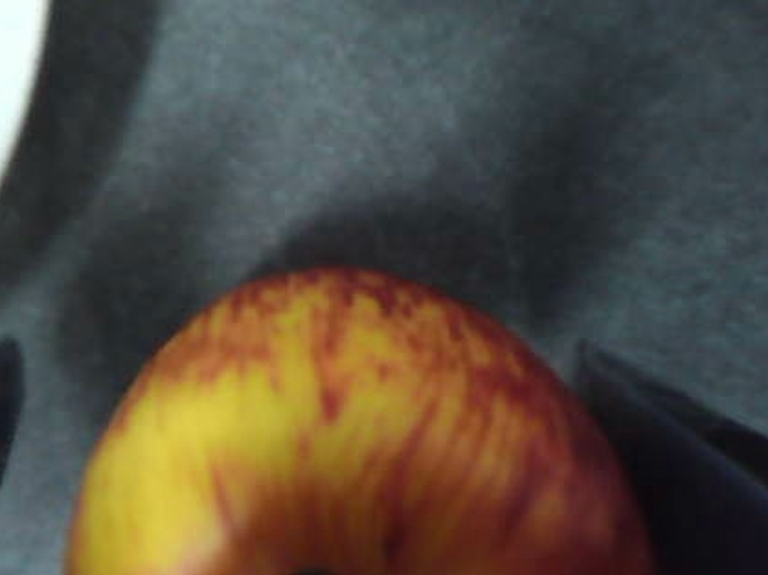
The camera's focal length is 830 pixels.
How far should you strafe to line up with the apple at [344, 425] (cm)? Digits only. Positive means right.
+0.4
